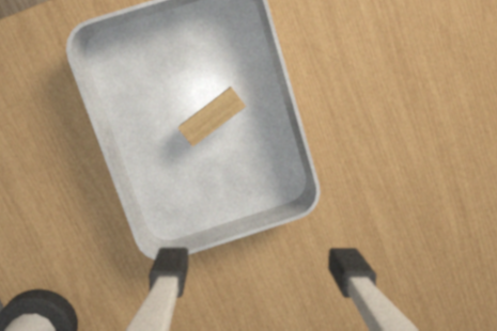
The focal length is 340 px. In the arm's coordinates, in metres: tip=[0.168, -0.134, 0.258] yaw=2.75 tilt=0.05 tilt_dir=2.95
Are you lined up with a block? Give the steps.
Block: at (212, 116)
Spot straight below the gripper: (223, 130)
Gap right in the picture: about -0.013 m
Gap up in the picture: about 0.018 m
Picture right, in the arm's axes = (cos(yaw), sin(yaw)) = (cos(2.75), sin(2.75)) = (-0.924, 0.382)
Picture up, in the arm's axes = (-sin(yaw), cos(yaw)) = (-0.382, -0.924)
Move = gap right * picture right + gap up * picture up = -0.013 * (-0.924, 0.382) + 0.018 * (-0.382, -0.924) = (0.005, -0.022) m
Target = tip + move = (0.168, -0.134) + (0.005, -0.022) = (0.173, -0.156) m
Length of the move = sqrt(0.005^2 + (-0.022)^2) = 0.023 m
Lined up (within 0.02 m)? 0.023 >= 0.02, so no
